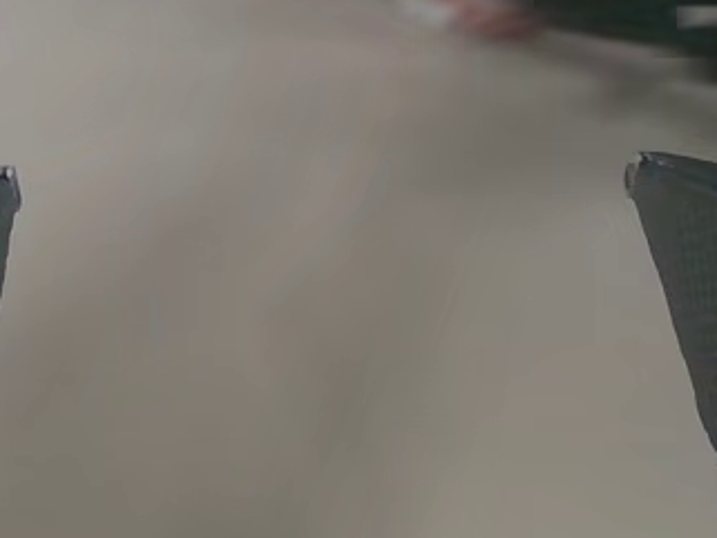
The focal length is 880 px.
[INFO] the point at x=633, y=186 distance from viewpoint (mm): 107
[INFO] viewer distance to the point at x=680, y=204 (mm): 96
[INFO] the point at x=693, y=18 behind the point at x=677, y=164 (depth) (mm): 233
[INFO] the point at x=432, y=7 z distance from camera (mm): 406
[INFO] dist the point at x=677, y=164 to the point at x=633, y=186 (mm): 9
